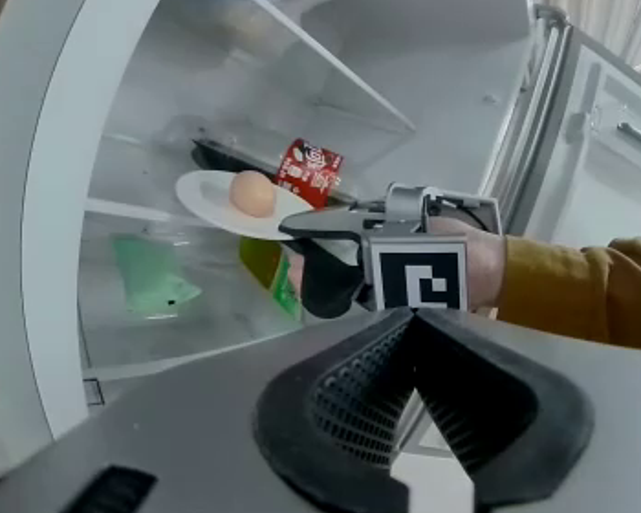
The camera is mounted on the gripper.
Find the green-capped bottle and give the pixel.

I don't see the green-capped bottle anywhere in the frame.

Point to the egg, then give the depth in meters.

(255, 195), 0.280 metres

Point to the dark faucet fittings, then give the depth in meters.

I can't spot any dark faucet fittings.

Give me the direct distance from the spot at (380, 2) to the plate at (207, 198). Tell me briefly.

Close to 0.447 metres.

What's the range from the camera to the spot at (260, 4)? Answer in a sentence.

Its depth is about 0.178 metres.

